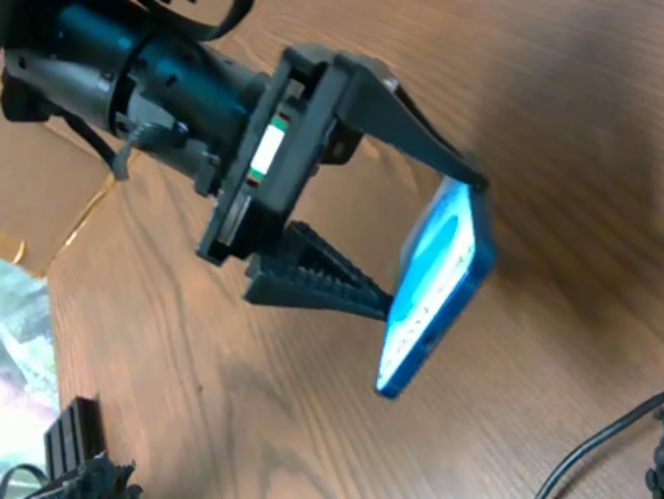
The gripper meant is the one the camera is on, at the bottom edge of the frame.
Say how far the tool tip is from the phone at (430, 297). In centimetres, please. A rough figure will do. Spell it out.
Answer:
Ten centimetres
